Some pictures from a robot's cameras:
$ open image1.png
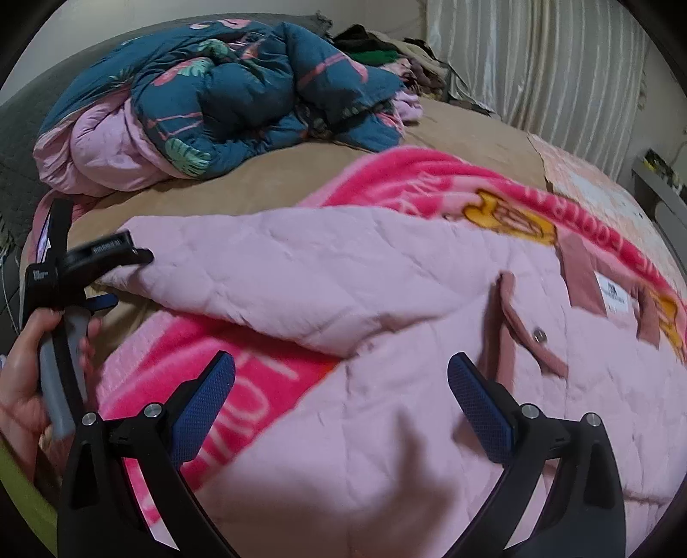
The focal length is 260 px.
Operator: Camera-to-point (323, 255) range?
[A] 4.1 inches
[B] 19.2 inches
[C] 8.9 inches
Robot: [C]
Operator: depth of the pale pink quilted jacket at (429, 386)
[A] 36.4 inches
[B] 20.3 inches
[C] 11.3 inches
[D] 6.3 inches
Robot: [D]
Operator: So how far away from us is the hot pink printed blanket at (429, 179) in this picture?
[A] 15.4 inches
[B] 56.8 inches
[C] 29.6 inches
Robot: [A]
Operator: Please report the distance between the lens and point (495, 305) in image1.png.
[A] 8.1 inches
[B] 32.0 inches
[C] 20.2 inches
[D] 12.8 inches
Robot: [A]
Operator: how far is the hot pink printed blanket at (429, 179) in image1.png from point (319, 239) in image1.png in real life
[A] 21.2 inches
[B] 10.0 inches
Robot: [B]
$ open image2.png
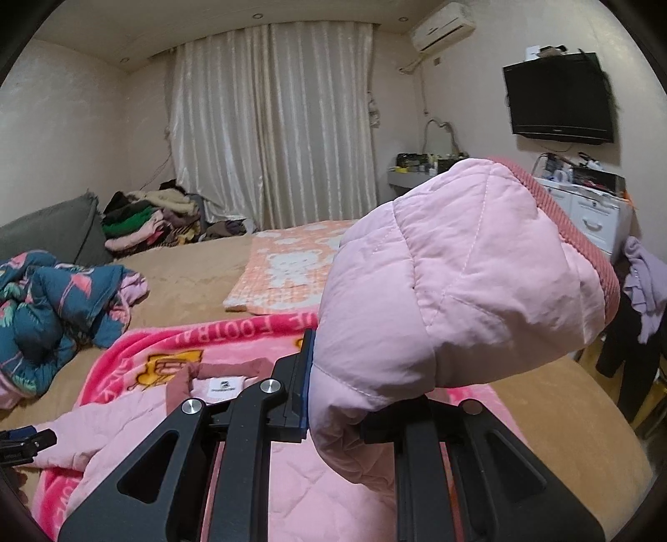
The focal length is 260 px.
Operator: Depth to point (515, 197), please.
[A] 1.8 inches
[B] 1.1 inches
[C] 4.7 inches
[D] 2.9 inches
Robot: [D]
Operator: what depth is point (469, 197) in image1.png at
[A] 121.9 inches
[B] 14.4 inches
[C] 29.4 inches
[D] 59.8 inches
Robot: [B]
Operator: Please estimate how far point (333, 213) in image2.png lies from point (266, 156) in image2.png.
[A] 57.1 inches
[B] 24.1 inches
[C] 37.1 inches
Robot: [C]
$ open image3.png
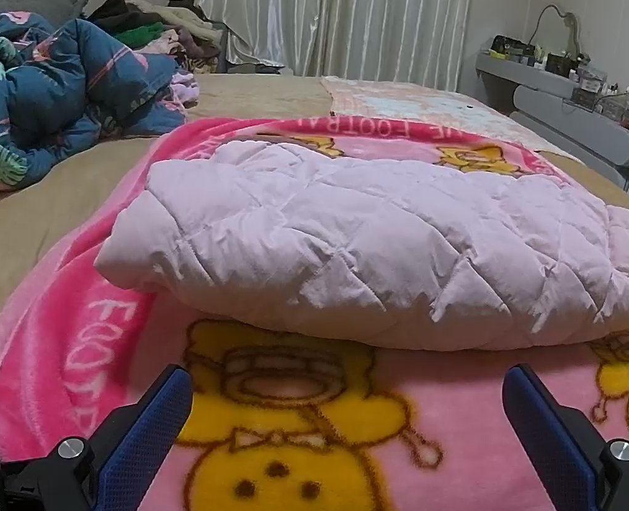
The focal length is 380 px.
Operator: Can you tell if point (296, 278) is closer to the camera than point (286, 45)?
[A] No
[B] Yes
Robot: [B]
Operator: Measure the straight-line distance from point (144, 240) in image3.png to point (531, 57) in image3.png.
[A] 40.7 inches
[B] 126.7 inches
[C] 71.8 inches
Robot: [B]
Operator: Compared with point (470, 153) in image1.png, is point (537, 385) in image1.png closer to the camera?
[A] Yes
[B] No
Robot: [A]
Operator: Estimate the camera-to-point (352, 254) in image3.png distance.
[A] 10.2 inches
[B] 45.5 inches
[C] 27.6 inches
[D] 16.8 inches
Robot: [A]
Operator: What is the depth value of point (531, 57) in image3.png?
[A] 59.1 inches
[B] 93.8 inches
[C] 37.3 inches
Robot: [B]
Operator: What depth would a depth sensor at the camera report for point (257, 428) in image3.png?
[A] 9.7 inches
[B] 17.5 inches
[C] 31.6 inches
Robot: [A]
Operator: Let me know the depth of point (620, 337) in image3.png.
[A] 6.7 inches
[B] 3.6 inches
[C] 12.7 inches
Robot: [C]
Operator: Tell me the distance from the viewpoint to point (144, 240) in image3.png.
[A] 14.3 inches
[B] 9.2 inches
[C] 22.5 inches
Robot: [B]
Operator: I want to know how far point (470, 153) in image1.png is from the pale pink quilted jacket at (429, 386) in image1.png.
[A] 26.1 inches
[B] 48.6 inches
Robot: [A]
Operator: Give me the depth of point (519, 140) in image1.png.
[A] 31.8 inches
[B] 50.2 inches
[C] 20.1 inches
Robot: [A]
